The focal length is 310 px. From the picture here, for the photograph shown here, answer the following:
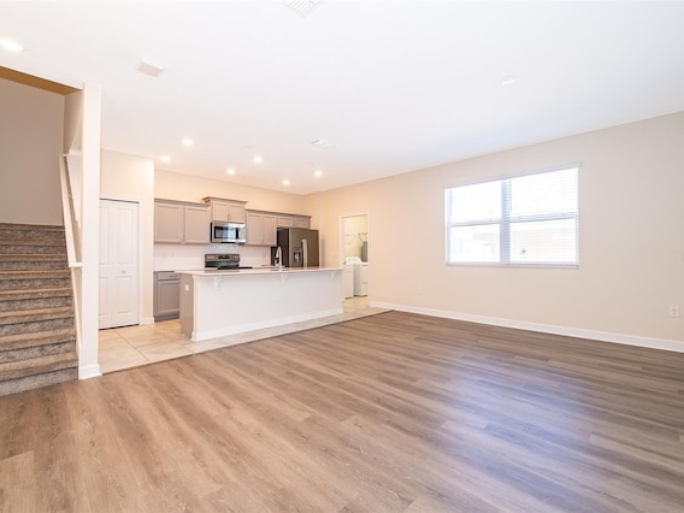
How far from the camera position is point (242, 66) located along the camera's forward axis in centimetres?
282

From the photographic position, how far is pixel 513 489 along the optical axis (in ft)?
5.19

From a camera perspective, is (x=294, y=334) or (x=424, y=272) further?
(x=424, y=272)

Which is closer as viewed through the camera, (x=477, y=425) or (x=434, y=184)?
(x=477, y=425)

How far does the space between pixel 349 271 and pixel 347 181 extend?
2712 millimetres

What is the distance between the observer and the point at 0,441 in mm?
1947

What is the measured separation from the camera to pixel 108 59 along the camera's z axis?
8.88 feet

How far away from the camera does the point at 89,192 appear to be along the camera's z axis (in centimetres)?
303

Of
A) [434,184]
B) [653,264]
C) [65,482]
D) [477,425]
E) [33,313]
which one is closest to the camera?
[65,482]

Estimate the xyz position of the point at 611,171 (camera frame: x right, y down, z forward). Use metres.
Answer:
(3.67, -1.16, 4.20)

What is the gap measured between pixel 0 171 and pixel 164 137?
2.90 metres

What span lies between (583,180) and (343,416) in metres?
4.63

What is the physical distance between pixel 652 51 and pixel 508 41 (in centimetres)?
130

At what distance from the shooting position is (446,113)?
148 inches

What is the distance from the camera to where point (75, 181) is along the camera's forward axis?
13.8 feet

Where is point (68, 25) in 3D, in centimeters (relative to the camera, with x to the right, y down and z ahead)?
(-208, -175, 230)

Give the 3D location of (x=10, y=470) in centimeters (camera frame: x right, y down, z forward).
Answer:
(-185, 119, 169)

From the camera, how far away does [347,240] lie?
998cm

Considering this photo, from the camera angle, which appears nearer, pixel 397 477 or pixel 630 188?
pixel 397 477

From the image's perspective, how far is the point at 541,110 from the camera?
12.1 ft

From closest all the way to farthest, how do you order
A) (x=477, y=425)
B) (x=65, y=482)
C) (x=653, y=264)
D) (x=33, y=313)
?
(x=65, y=482)
(x=477, y=425)
(x=33, y=313)
(x=653, y=264)

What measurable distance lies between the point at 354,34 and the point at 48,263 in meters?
4.48

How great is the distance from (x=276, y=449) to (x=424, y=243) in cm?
495
